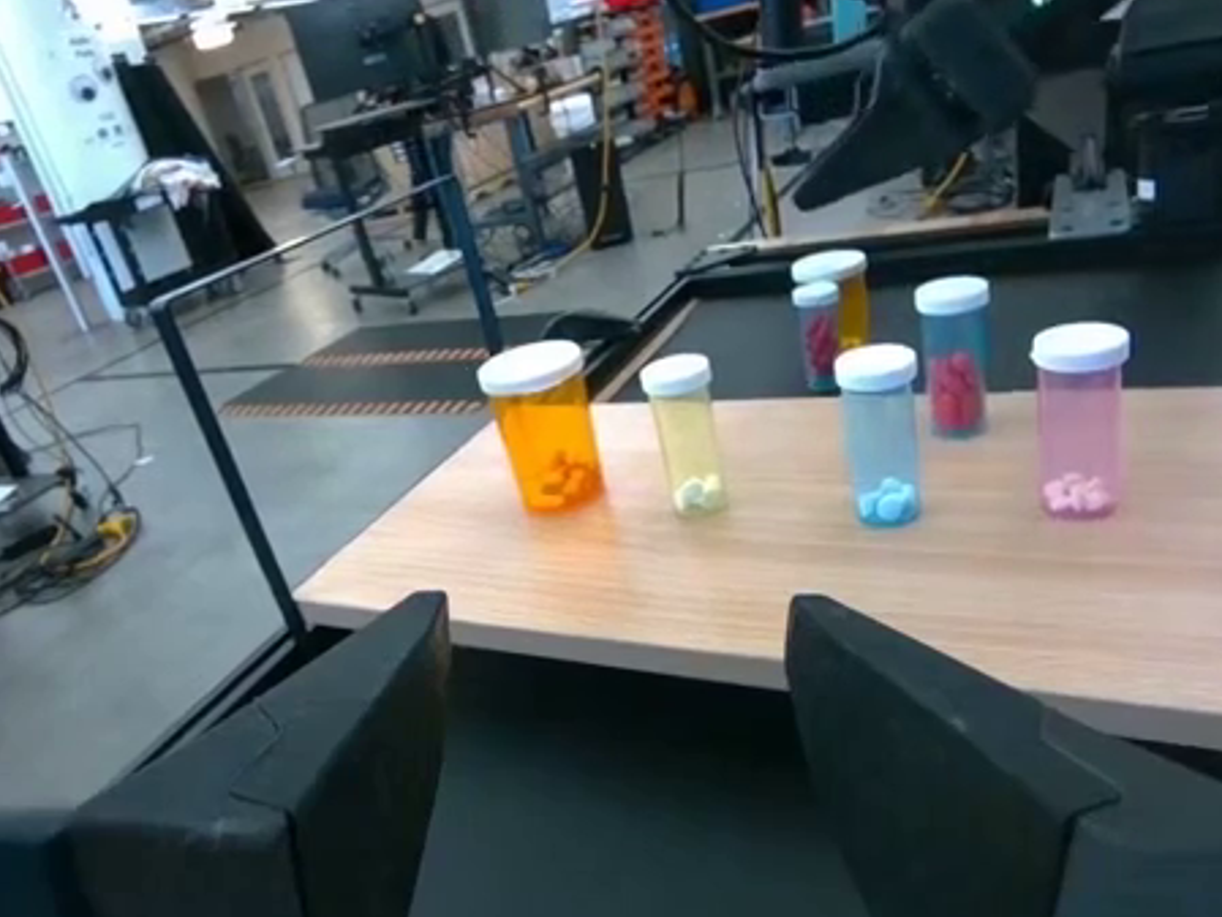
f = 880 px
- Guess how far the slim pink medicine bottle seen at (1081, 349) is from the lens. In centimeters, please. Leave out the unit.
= 27.0
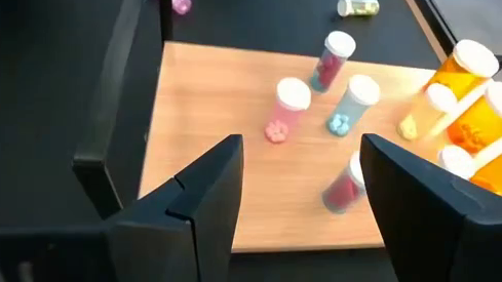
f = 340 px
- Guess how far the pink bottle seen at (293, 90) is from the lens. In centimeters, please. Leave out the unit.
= 25.2
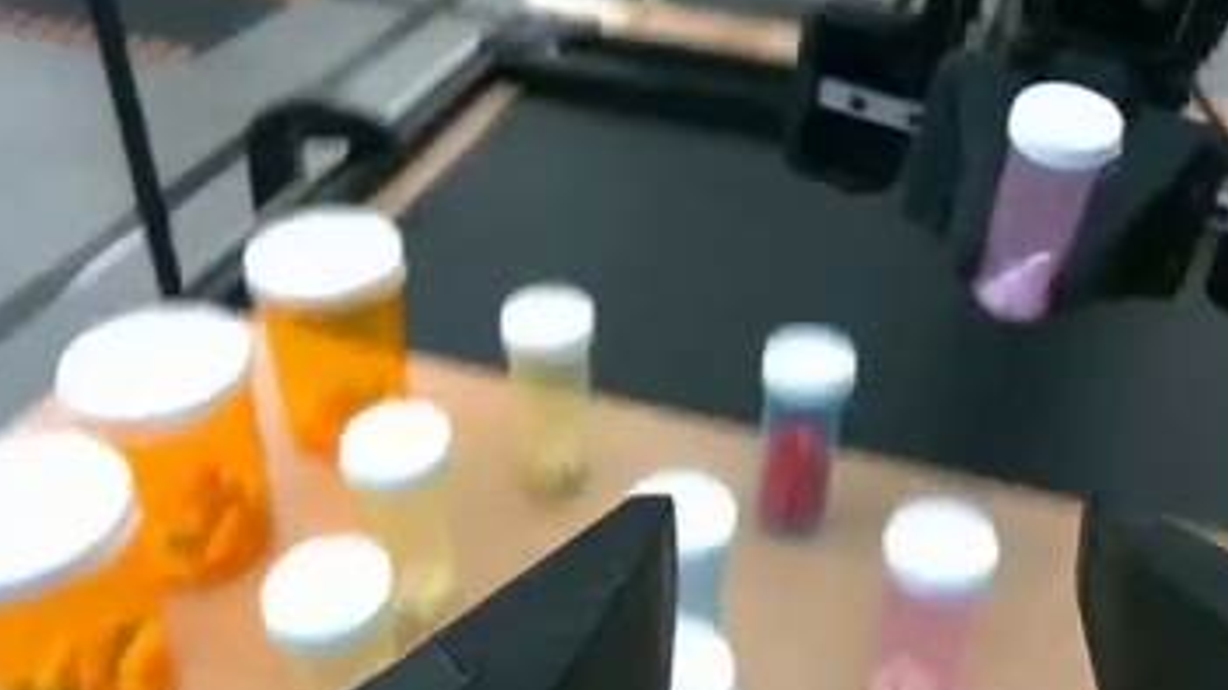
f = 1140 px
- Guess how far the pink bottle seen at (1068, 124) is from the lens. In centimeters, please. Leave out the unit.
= 26.9
